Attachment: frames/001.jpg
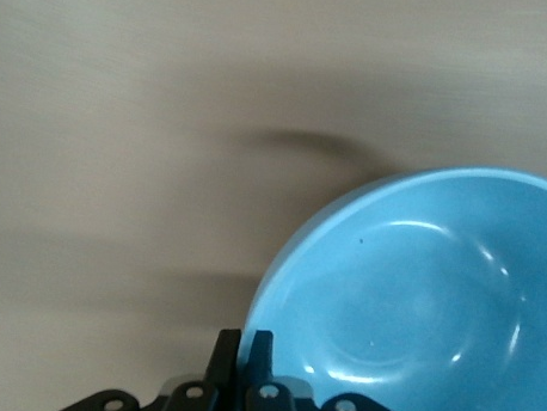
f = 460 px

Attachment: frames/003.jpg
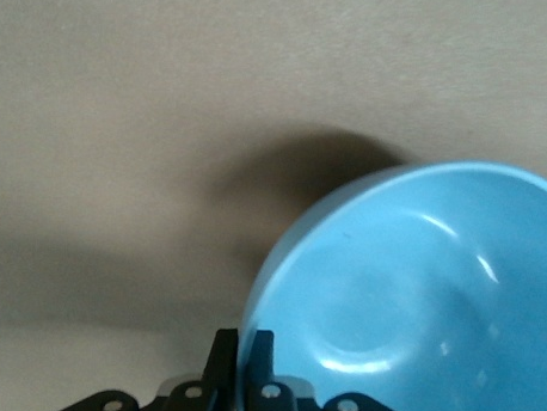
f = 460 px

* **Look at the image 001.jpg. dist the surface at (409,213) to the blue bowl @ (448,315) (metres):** 0.049
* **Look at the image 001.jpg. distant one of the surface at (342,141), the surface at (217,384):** surface at (342,141)
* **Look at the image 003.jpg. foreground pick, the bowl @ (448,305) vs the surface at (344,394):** surface at (344,394)
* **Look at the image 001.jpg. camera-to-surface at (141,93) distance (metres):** 0.179
